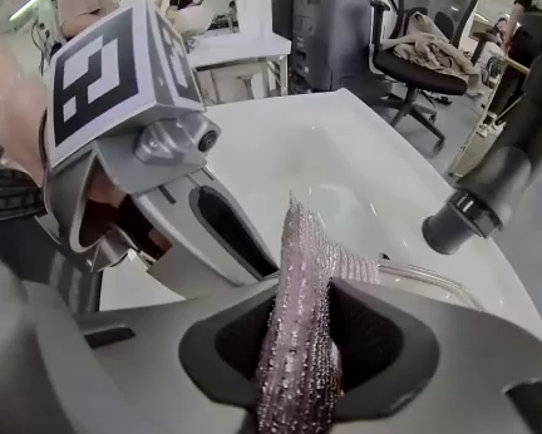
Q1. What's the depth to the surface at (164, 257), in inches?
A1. About 3.5 inches.

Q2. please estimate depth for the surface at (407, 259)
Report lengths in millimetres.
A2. 151 millimetres or so.

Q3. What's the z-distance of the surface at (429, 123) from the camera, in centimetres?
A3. 82.1 centimetres from the camera.

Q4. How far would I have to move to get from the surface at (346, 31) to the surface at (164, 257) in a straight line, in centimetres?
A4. Roughly 133.5 centimetres.

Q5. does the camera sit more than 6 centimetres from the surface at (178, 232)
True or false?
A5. True

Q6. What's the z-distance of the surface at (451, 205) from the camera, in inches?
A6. 2.2 inches or so.

